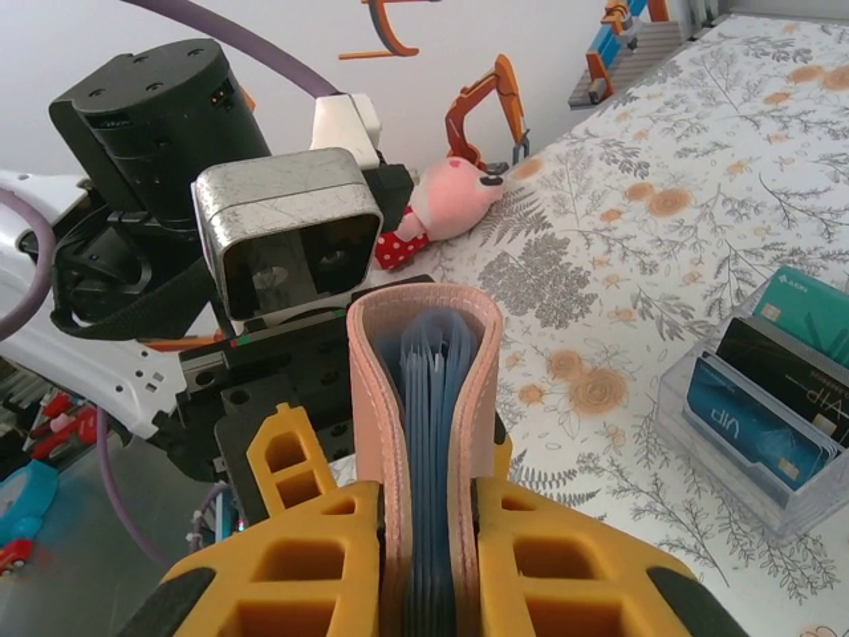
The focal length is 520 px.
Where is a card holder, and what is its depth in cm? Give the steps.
Location: (791, 481)
Edges: (704, 339), (796, 536)
Size in the image = √((796 - 704)² + (536 - 339)²) = 217 px
Actual size ≈ 12.5 cm
Depth = focal length × actual size / size in the image = 520 × 12.5 / 217 = 30.0 cm
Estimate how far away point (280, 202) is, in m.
0.13
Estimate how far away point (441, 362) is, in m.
0.10
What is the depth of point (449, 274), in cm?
62.6
